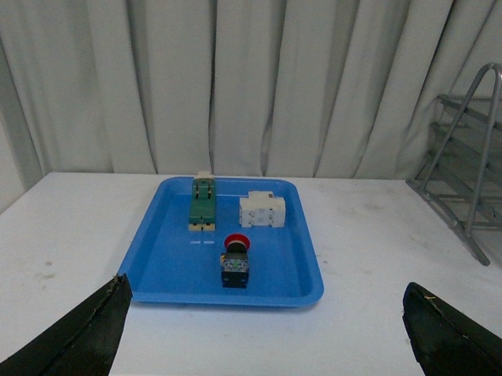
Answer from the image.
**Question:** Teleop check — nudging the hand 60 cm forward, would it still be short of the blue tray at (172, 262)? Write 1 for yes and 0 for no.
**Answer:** 0

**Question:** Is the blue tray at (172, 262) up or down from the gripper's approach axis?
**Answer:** down

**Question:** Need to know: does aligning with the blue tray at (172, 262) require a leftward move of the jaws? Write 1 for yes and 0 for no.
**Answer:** 1

